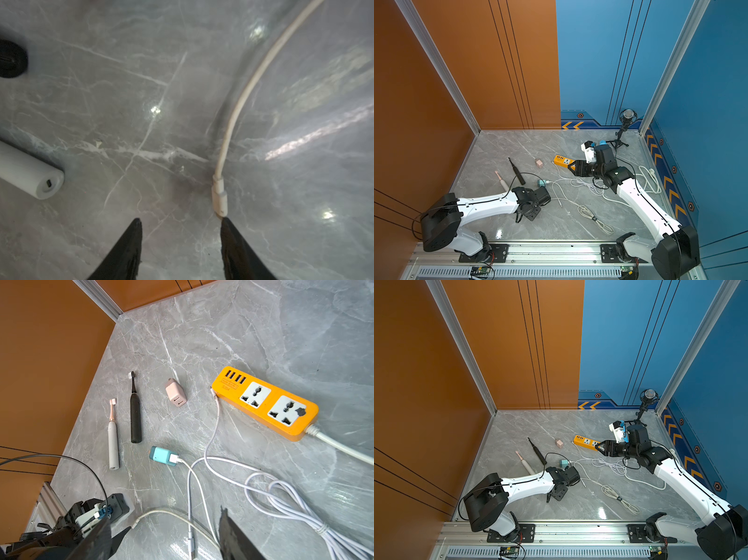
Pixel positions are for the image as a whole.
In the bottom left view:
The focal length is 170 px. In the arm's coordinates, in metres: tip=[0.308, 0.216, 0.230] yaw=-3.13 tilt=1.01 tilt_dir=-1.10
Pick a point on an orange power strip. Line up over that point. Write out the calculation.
Orange power strip: at (268, 404)
Where the gripper would land: (248, 514)
Offset right in the image ~ 0.057 m
Offset up in the image ~ 0.143 m
Image right, in the arm's axes = (cos(yaw), sin(yaw)) = (cos(-3.13), sin(-3.13)) = (-1.000, -0.012)
Image up, in the arm's axes = (-sin(yaw), cos(yaw)) = (0.012, -1.000)
Move = offset right * image right + offset up * image up = 0.057 * (-1.000, -0.012) + 0.143 * (0.012, -1.000) = (-0.055, -0.144) m
Target = tip + move = (0.308, 0.216) + (-0.055, -0.144) = (0.253, 0.072) m
Length of the move = sqrt((-0.055)**2 + (-0.144)**2) = 0.154 m
Already lined up (within 0.02 m)? 0.154 >= 0.02, so no
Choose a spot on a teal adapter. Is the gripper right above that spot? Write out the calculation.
Teal adapter: at (162, 455)
Where the gripper would land: (248, 514)
Offset right in the image ~ -0.141 m
Offset up in the image ~ 0.098 m
Image right, in the arm's axes = (cos(yaw), sin(yaw)) = (cos(-3.13), sin(-3.13)) = (-1.000, -0.012)
Image up, in the arm's axes = (-sin(yaw), cos(yaw)) = (0.012, -1.000)
Move = offset right * image right + offset up * image up = -0.141 * (-1.000, -0.012) + 0.098 * (0.012, -1.000) = (0.142, -0.096) m
Target = tip + move = (0.308, 0.216) + (0.142, -0.096) = (0.450, 0.120) m
Length of the move = sqrt(0.142**2 + (-0.096)**2) = 0.171 m
Lined up (within 0.02 m)? 0.171 >= 0.02, so no
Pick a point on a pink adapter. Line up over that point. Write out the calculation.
Pink adapter: at (175, 393)
Where the gripper would land: (248, 514)
Offset right in the image ~ -0.101 m
Offset up in the image ~ 0.214 m
Image right, in the arm's axes = (cos(yaw), sin(yaw)) = (cos(-3.13), sin(-3.13)) = (-1.000, -0.012)
Image up, in the arm's axes = (-sin(yaw), cos(yaw)) = (0.012, -1.000)
Move = offset right * image right + offset up * image up = -0.101 * (-1.000, -0.012) + 0.214 * (0.012, -1.000) = (0.104, -0.213) m
Target = tip + move = (0.308, 0.216) + (0.104, -0.213) = (0.412, 0.003) m
Length of the move = sqrt(0.104**2 + (-0.213)**2) = 0.237 m
Already lined up (within 0.02 m)? 0.237 >= 0.02, so no
